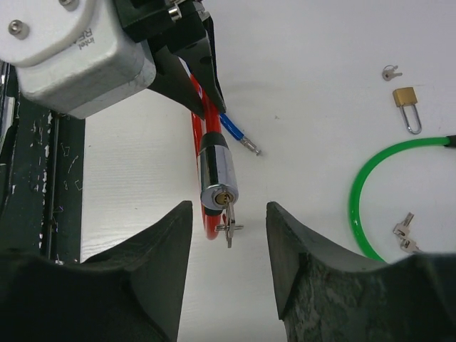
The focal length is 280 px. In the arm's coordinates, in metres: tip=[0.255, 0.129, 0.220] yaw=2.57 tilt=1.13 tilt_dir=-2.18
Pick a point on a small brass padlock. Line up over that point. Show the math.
Small brass padlock: at (404, 96)
Where the gripper would land: (226, 214)
Error right in the picture ≈ 0.281 m
Error up in the picture ≈ 0.201 m
Picture right, in the arm's axes = (cos(yaw), sin(yaw)) = (cos(2.57), sin(2.57)) = (-0.841, 0.541)
Picture up, in the arm's axes = (-sin(yaw), cos(yaw)) = (-0.541, -0.841)
Move = error right × picture right + error up × picture up = 0.281 × (-0.841, 0.541) + 0.201 × (-0.541, -0.841) = (-0.345, -0.017) m
New position = tip + move = (0.255, 0.129) + (-0.345, -0.017) = (-0.090, 0.112) m
Distance to move = √((-0.345)² + (-0.017)²) = 0.345 m
Lined up before the move (within 0.02 m)? 0.345 ≥ 0.02, so no
